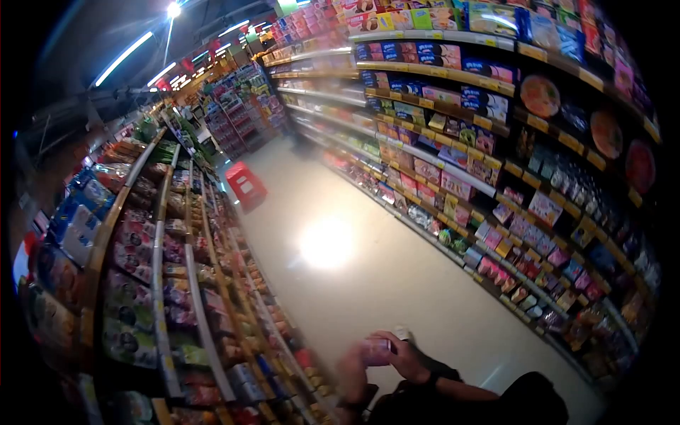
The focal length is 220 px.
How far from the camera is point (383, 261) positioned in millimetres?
2088

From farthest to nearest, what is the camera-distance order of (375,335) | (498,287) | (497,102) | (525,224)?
(498,287)
(525,224)
(497,102)
(375,335)

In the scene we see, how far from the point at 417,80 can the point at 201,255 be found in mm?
1524

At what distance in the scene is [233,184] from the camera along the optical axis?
2390 millimetres

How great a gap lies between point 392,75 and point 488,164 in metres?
0.646

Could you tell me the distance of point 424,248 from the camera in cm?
170.2

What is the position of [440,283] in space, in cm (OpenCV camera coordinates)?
(82.6, 57.8, 158.5)

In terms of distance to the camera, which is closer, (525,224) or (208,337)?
(208,337)

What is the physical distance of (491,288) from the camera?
1155 mm

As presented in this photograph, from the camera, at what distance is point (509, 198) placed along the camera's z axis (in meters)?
0.789

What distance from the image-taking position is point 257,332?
102.4cm

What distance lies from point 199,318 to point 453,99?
4.526 feet

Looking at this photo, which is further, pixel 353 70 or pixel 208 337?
pixel 353 70

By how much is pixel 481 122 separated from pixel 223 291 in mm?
1496

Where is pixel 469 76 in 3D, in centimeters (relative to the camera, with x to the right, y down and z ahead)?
(48.0, -50.6, 58.5)

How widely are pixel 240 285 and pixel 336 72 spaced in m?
1.581

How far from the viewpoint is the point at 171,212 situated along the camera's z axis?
102.6cm

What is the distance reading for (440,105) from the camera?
2.675ft

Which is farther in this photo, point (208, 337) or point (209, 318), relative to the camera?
point (209, 318)

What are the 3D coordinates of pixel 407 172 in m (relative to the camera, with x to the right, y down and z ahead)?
(0.454, -0.273, 1.398)

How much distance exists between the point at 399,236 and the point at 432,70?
143.2 cm

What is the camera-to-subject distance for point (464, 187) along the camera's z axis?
102.5 centimetres

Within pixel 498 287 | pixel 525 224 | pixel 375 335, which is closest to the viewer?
pixel 375 335
